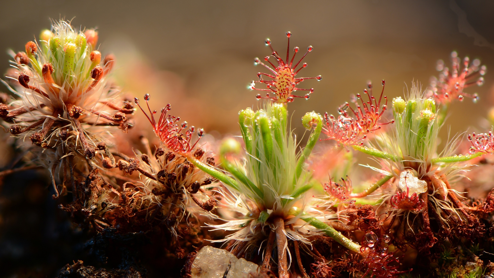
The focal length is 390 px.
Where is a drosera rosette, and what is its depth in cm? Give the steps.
Position in the image: (266, 182)
Edge pixels: (263, 269), (273, 102)
Apparent size = √((273 - 263)² + (269 - 102)²) = 167 px
True size ≈ 1.2 cm
Distance = focal length × true size / apparent size = 390 × 1.2 / 167 = 2.8 cm
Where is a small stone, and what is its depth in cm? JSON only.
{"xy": [220, 264], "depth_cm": 2.7}
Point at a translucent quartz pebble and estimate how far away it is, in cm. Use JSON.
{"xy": [411, 183], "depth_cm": 2.9}
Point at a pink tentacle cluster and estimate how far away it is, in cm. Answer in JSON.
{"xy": [282, 75], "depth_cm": 3.0}
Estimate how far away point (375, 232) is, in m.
0.029
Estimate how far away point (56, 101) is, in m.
0.031
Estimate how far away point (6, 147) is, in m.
0.036
